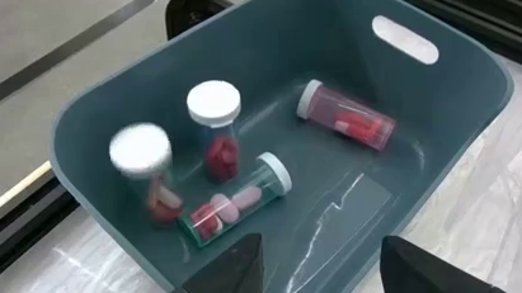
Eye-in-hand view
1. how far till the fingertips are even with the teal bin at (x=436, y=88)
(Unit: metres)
I'd say 0.157m.
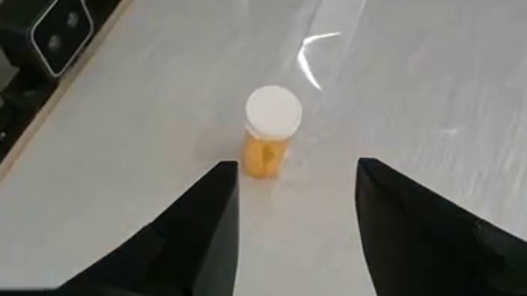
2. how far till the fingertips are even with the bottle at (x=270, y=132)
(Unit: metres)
I'd say 0.104m.
